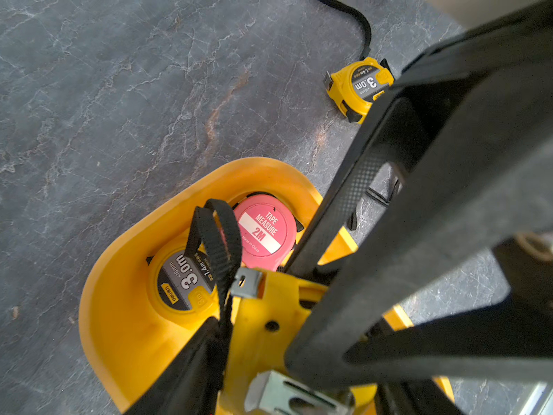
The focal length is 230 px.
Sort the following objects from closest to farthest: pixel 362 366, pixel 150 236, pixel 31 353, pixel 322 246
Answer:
pixel 362 366, pixel 322 246, pixel 150 236, pixel 31 353

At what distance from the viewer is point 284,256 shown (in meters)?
0.191

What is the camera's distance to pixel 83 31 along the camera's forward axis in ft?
0.752

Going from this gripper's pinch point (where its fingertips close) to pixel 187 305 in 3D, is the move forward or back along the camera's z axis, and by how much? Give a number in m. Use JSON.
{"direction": "forward", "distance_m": 0.076}

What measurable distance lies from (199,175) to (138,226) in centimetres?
8.5

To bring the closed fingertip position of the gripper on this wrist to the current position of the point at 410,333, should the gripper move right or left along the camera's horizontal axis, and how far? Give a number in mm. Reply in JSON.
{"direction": "right", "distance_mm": 27}

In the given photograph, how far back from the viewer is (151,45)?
0.235 metres

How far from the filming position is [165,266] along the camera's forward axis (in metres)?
0.175

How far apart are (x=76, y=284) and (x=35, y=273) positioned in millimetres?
31

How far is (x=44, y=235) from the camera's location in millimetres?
202

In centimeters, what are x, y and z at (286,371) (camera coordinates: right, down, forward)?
(0.3, 4.6, 7.1)

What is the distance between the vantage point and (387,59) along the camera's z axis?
0.266 m

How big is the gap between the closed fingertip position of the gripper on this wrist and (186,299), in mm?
105

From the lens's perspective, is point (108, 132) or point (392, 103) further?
point (108, 132)

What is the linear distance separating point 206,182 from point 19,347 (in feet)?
0.613

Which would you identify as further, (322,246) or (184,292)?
(184,292)

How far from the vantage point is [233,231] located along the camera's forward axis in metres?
0.107

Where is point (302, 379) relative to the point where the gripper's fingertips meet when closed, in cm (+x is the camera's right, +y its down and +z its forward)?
(0.0, -0.5, -3.4)

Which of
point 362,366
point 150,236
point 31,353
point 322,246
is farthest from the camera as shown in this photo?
point 31,353

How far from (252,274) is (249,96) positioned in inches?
8.06

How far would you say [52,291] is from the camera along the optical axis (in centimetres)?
19.7

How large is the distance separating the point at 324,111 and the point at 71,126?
237 mm

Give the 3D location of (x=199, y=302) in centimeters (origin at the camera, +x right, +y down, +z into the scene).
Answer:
(-5.4, 6.4, 17.3)

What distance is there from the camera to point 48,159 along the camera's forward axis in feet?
0.689

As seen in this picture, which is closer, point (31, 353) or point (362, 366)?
point (362, 366)

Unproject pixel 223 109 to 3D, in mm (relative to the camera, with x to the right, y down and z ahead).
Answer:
(-52, -92, 234)

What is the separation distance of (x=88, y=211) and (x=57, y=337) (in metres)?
0.091
